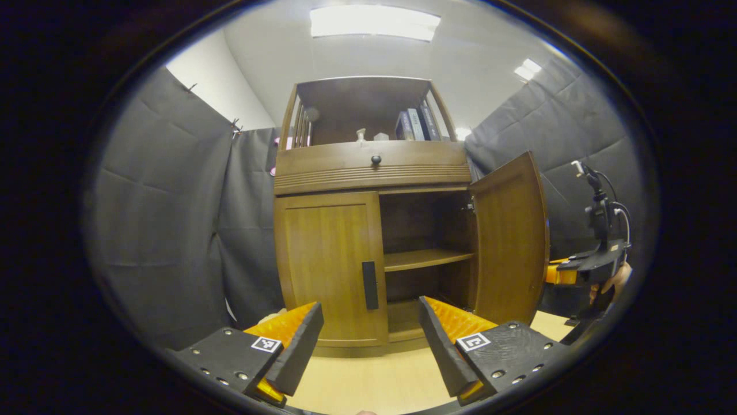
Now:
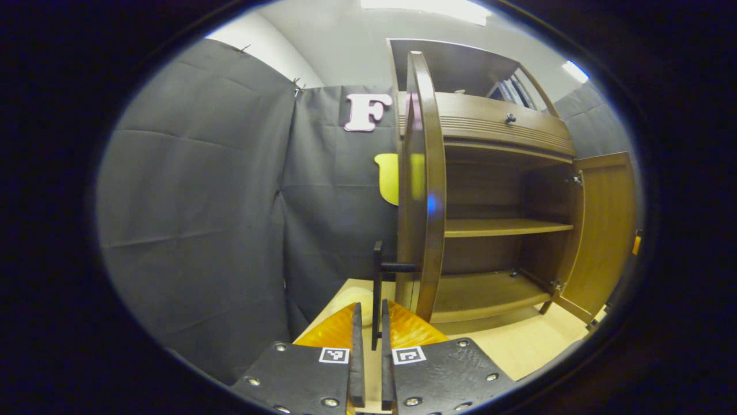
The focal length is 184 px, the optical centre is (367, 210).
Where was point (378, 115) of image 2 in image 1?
hidden
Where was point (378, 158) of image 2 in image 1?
hidden
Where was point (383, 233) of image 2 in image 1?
hidden
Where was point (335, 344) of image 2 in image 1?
on the gripper
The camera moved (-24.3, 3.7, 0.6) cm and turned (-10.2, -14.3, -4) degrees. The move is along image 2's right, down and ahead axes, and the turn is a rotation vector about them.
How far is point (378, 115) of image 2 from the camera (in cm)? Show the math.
In image 1: hidden, so can't triangulate
Depth ≈ 101.0 cm
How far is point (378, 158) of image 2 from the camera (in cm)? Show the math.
In image 1: hidden, so can't triangulate
Depth ≈ 92.8 cm
